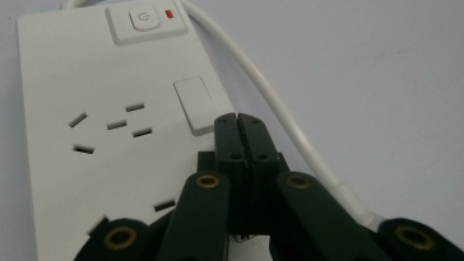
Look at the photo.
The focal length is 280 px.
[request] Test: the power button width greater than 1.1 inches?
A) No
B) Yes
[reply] A)
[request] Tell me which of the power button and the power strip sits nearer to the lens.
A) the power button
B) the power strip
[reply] B)
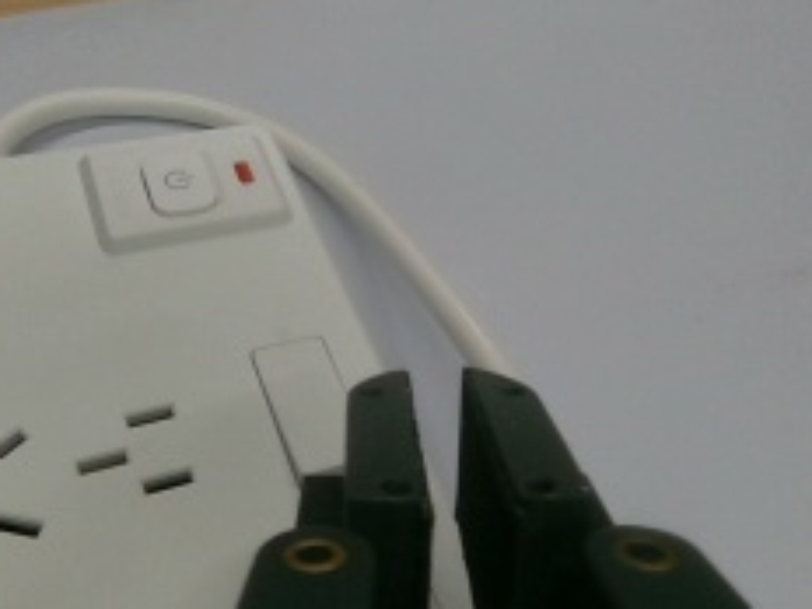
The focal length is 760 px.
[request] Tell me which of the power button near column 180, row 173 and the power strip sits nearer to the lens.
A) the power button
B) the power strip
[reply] B)
